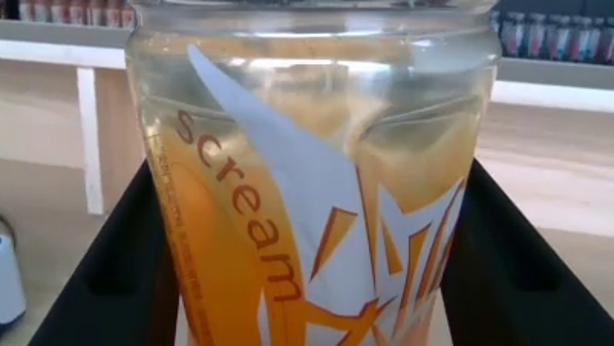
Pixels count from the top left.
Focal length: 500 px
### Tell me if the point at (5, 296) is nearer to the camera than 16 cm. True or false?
False

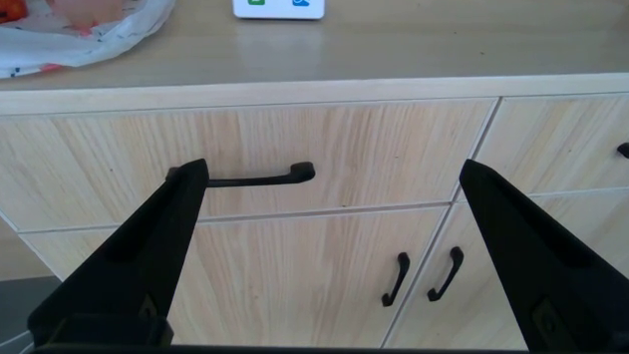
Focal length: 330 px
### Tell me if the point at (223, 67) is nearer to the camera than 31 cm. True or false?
True

